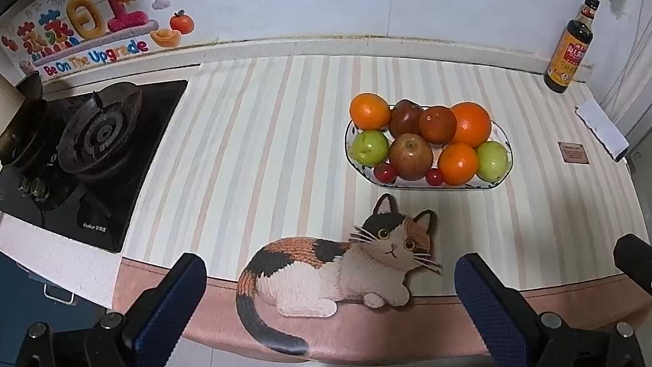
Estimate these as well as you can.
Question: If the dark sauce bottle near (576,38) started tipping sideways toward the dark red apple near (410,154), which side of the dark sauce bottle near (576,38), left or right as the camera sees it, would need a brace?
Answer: left

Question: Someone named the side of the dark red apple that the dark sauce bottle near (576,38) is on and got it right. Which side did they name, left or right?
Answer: right

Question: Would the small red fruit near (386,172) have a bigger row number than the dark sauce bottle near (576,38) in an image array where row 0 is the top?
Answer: yes

